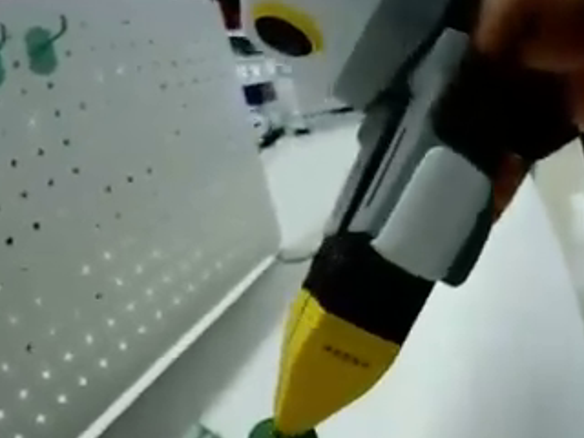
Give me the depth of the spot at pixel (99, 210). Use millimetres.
I'd say 301 millimetres.
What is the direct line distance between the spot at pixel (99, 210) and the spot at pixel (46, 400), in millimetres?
I get 163 millimetres.
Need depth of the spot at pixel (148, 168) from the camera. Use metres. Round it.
Roughly 0.35 metres.
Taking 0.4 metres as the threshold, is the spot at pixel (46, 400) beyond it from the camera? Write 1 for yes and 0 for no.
0
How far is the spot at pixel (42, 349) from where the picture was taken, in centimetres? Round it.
The camera is 24 centimetres from the spot at pixel (42, 349).
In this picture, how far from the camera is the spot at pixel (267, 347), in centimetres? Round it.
35 centimetres or so.
